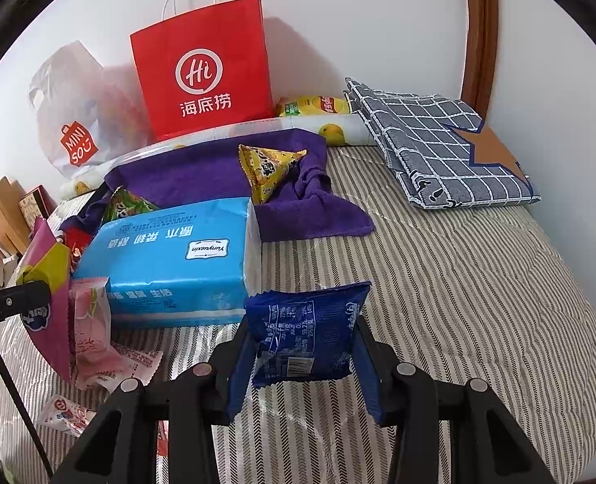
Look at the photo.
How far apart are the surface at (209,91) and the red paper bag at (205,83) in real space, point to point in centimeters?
1.8 centimeters or so.
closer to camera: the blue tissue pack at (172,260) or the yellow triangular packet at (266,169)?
It looks like the blue tissue pack is nearer.
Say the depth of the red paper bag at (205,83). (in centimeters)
About 34.4 centimeters from the camera.
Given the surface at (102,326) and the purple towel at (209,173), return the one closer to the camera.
The surface at (102,326) is the nearer one.
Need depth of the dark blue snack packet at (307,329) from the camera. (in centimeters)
10.0 centimeters, roughly.
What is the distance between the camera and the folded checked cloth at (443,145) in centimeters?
Roughly 32.1 centimeters from the viewpoint.
